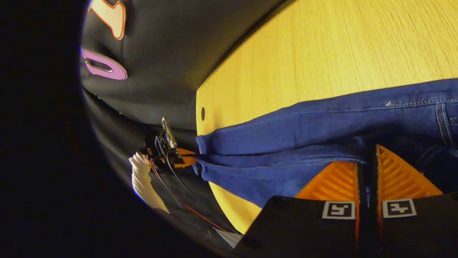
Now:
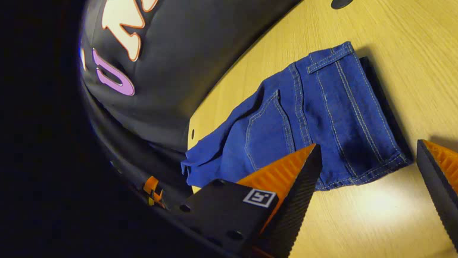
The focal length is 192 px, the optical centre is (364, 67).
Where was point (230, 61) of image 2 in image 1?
[261, 19]
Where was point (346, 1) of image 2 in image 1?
out of view
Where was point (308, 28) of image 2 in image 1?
out of view
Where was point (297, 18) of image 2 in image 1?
out of view
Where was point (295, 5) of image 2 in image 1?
out of view
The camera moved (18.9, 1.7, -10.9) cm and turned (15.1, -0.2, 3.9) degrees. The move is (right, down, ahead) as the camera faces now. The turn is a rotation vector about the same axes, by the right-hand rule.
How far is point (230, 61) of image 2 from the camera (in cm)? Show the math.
Same point in image 1: (261, 19)
Lens distortion: too large to triangulate
Depth ≈ 49.9 cm
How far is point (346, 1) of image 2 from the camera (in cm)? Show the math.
Same point in image 1: out of view, so can't triangulate
Depth ≈ 33.5 cm
